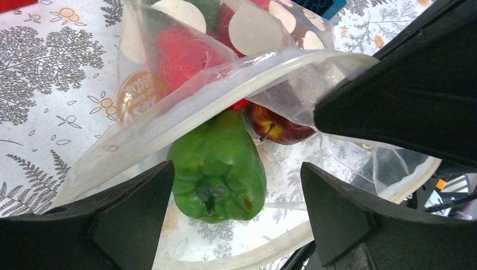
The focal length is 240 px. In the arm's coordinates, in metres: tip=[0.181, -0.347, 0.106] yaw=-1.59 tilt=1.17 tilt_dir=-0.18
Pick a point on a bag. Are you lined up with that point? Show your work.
Bag: pixel (255, 64)
Going straight down, the gripper lands at: (229, 170)
Error right in the picture: about -0.017 m (as if seen from straight overhead; perspective puts the point's pixel right of the landing spot)
Error up in the picture: about 0.026 m
Picture right, in the arm's axes = (cos(yaw), sin(yaw)) = (cos(-1.59), sin(-1.59)) = (-0.019, -1.000)
Picture up, in the arm's axes = (-sin(yaw), cos(yaw)) = (1.000, -0.019)
Move = error right * picture right + error up * picture up = -0.017 * (-0.019, -1.000) + 0.026 * (1.000, -0.019) = (0.026, 0.017) m
Goal = tip + move = (0.181, -0.347) + (0.026, 0.017) = (0.207, -0.330) m
Length of the move = sqrt(0.026^2 + 0.017^2) = 0.031 m
Lined up (within 0.02 m)? 0.031 >= 0.02, so no
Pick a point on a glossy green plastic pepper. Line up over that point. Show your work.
Glossy green plastic pepper: pixel (219, 188)
Going straight down, the gripper lands at: (229, 170)
Error right in the picture: about -0.002 m
Error up in the picture: about -0.011 m
Picture right, in the arm's axes = (cos(yaw), sin(yaw)) = (cos(-1.59), sin(-1.59)) = (-0.019, -1.000)
Picture up, in the arm's axes = (-sin(yaw), cos(yaw)) = (1.000, -0.019)
Move = error right * picture right + error up * picture up = -0.002 * (-0.019, -1.000) + (-0.011) * (1.000, -0.019) = (-0.011, 0.002) m
Goal = tip + move = (0.181, -0.347) + (-0.011, 0.002) = (0.170, -0.345) m
Length of the move = sqrt((-0.011)^2 + 0.002^2) = 0.011 m
Already lined up (within 0.02 m)? 0.011 < 0.02, so yes
